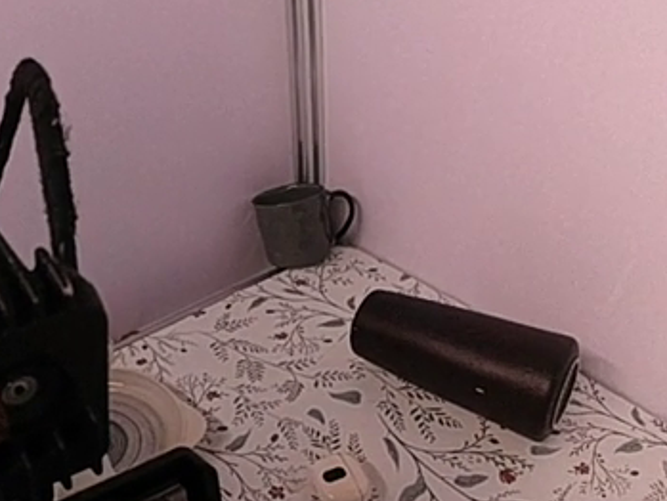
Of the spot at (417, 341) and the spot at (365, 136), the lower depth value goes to the spot at (417, 341).
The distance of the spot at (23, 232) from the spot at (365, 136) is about 40.9 centimeters.
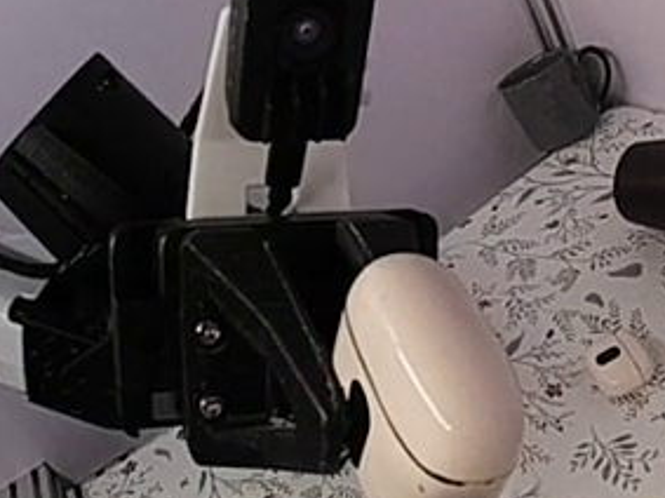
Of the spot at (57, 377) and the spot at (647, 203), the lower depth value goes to the spot at (57, 377).
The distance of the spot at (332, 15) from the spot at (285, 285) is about 7.0 centimeters.
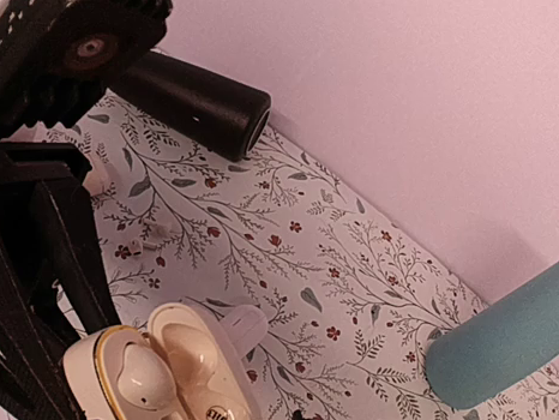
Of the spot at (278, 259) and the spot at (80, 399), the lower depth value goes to the spot at (80, 399).
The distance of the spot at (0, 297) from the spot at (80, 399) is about 3.5 centimeters.
